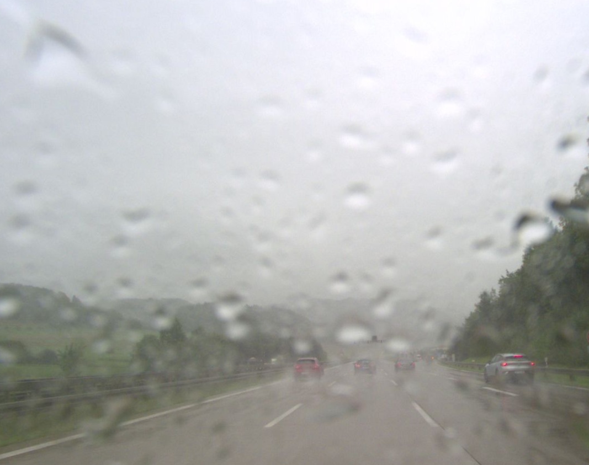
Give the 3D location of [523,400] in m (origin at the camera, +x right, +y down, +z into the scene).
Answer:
(10.90, 7.75, 23.38)

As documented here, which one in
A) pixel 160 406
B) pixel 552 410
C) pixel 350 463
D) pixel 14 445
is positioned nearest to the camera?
pixel 350 463

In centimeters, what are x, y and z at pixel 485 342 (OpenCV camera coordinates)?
(2679, 1474, 7072)

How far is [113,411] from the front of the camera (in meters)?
14.9

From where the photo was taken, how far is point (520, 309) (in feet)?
196

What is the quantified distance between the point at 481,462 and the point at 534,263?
55375 mm

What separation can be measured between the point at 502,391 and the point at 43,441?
1699 centimetres

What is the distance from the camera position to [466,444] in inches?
329

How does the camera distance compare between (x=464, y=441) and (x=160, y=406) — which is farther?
(x=160, y=406)

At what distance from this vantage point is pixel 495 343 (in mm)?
64482

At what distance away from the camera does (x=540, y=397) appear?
23.4 meters

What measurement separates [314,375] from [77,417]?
2266 cm

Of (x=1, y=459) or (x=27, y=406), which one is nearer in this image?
(x=1, y=459)

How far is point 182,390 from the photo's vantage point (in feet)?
72.8

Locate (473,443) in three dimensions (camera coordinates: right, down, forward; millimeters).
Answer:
(3100, 3555, 8455)

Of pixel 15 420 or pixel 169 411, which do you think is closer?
pixel 15 420

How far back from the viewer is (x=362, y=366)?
1573 inches

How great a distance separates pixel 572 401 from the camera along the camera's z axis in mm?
22740

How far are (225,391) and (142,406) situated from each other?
8953mm

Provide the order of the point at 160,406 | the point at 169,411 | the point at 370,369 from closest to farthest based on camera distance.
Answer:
the point at 169,411
the point at 160,406
the point at 370,369

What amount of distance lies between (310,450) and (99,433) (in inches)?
229

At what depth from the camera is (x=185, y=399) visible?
19921 mm

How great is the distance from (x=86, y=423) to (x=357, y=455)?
8.35 metres
